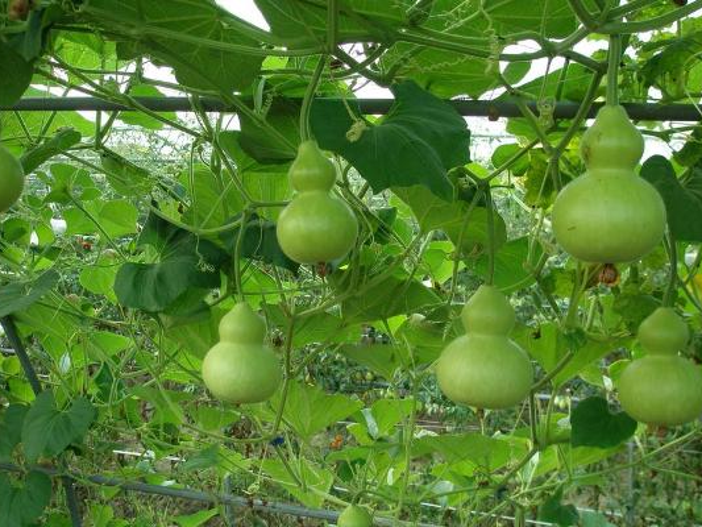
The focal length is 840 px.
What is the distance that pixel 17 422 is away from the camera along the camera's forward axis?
1.76 meters

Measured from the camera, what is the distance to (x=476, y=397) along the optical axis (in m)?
0.70

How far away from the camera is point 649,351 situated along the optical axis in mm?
793

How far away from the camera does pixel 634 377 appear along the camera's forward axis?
0.75 metres

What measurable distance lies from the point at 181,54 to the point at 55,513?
5.38ft

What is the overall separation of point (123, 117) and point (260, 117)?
0.58 metres

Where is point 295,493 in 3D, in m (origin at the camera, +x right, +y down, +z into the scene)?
(-0.11, 0.48, 1.75)

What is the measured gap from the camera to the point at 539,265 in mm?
1030

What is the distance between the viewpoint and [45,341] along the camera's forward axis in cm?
182

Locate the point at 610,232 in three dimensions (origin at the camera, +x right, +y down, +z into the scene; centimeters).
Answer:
(17, -2, 55)

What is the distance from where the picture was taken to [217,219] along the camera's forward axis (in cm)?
128

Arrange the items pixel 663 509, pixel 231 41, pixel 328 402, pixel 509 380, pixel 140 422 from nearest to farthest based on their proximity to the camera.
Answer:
pixel 509 380
pixel 231 41
pixel 328 402
pixel 140 422
pixel 663 509

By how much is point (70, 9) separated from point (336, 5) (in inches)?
10.9

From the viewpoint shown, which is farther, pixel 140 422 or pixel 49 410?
pixel 140 422

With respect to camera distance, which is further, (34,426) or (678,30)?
(34,426)

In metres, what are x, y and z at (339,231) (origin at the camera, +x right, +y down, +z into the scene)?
(-0.01, -0.02, 0.63)

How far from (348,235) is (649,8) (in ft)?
2.32

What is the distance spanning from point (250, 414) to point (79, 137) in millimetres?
550

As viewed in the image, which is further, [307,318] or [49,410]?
[49,410]

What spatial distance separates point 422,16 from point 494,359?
1.06 feet

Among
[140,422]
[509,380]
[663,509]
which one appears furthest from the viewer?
[663,509]

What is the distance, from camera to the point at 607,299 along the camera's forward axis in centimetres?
122

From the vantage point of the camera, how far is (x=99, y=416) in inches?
68.7
